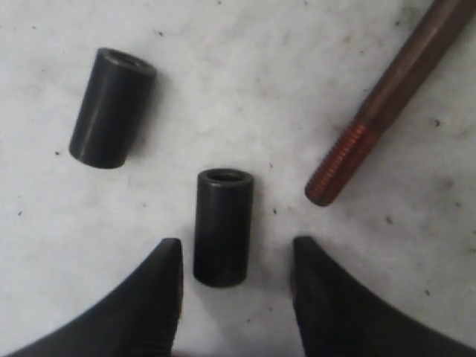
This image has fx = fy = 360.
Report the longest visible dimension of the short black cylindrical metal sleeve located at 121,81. 3.5 cm
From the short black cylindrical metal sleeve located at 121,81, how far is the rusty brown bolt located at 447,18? 8.4 cm
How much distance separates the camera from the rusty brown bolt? 8.5 cm
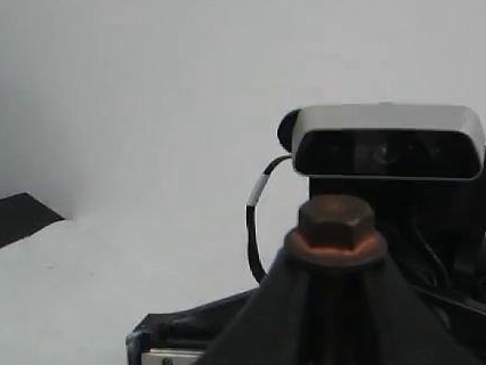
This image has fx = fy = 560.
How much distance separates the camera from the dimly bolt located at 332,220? 10.2 cm
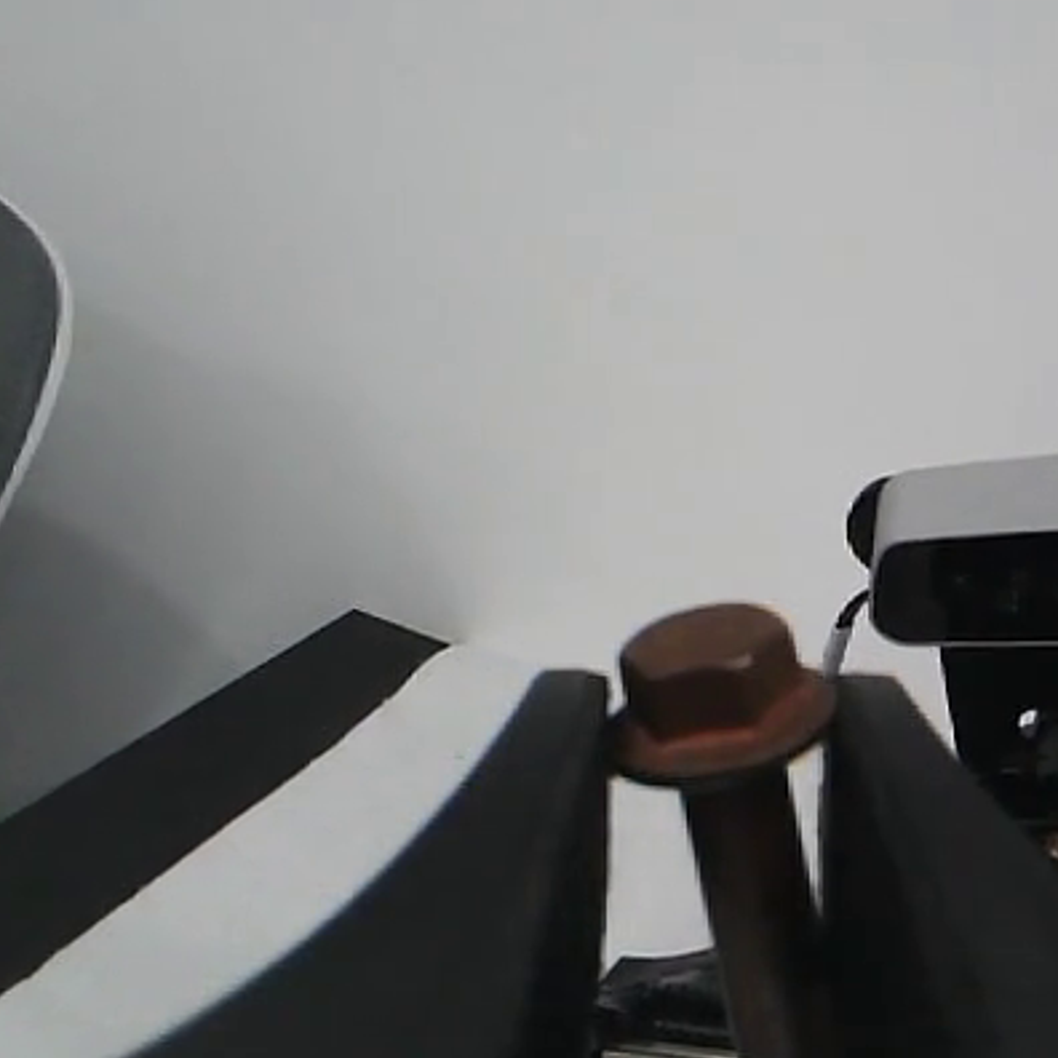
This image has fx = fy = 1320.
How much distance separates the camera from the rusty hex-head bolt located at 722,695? 10.6 cm
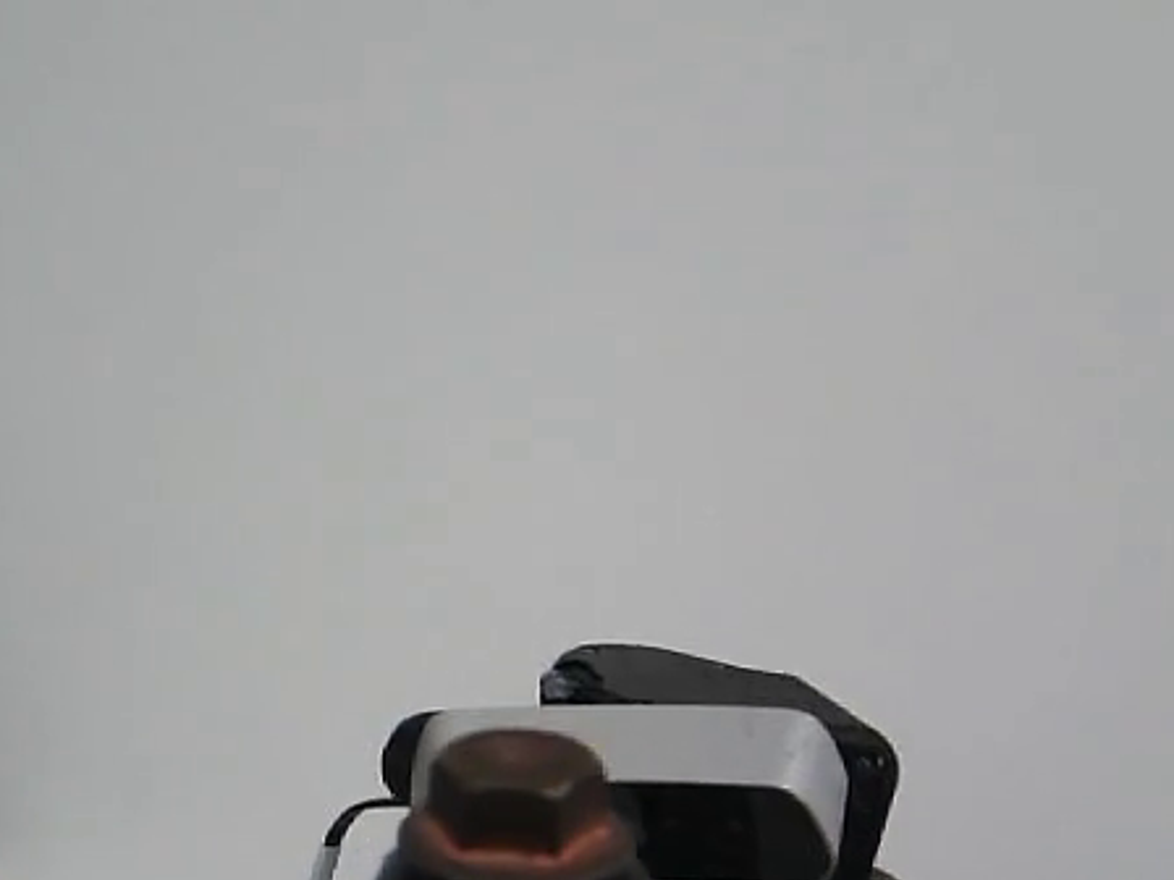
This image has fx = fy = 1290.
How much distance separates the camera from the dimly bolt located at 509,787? 10.3 cm
